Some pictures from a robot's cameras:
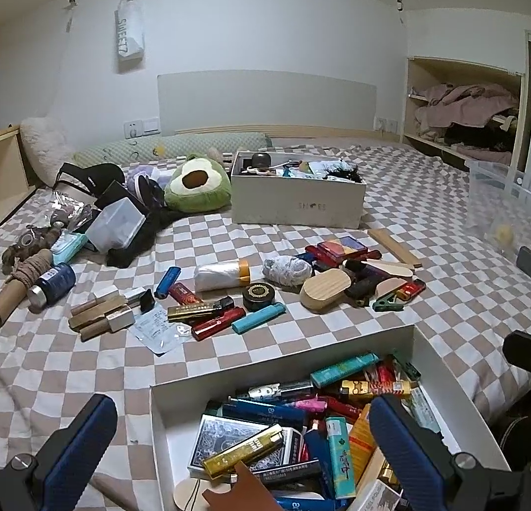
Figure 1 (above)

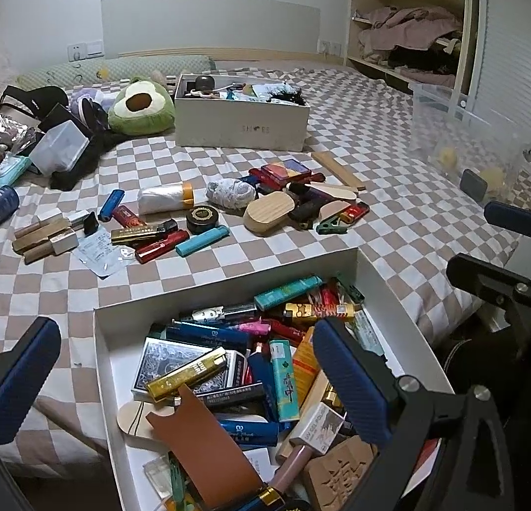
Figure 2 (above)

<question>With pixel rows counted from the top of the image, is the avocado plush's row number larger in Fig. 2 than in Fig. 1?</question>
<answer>no</answer>
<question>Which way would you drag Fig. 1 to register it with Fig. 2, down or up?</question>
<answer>up</answer>
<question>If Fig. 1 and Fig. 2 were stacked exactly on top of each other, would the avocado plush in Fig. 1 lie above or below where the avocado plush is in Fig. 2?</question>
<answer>below</answer>
